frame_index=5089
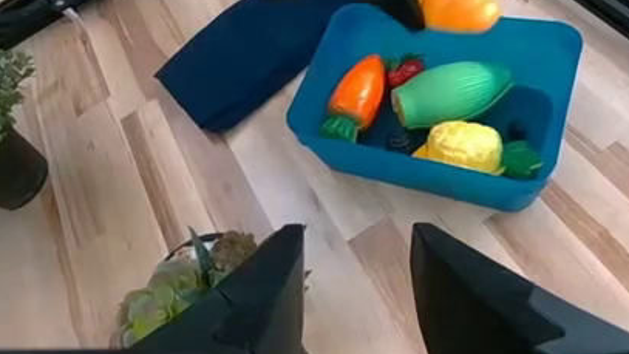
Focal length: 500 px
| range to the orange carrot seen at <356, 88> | 405 millimetres. |
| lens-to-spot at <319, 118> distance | 403 millimetres. |
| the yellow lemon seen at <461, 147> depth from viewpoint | 340 millimetres. |
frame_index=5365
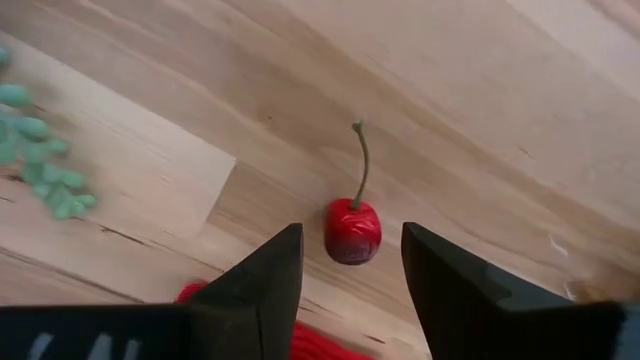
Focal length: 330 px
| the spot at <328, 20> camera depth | 99 millimetres. |
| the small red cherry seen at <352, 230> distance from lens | 109 millimetres. |
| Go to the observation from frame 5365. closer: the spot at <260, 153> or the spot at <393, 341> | The spot at <260, 153>. |
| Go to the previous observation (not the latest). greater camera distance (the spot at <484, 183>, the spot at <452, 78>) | The spot at <452, 78>. |
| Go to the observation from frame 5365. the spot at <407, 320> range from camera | 150 millimetres. |
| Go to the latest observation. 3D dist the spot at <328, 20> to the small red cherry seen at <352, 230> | 67 millimetres. |
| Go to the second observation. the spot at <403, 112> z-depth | 110 millimetres. |
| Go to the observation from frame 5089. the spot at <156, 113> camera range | 507 millimetres. |
